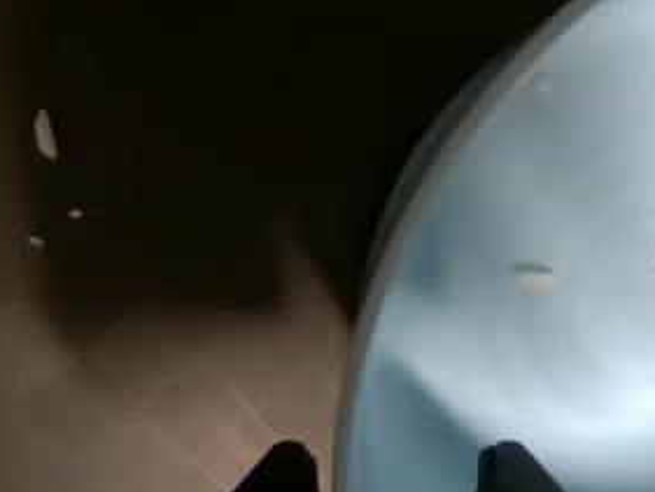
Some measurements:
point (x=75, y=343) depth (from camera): 11.7 centimetres
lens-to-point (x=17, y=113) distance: 10.7 centimetres
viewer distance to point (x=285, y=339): 12.1 centimetres
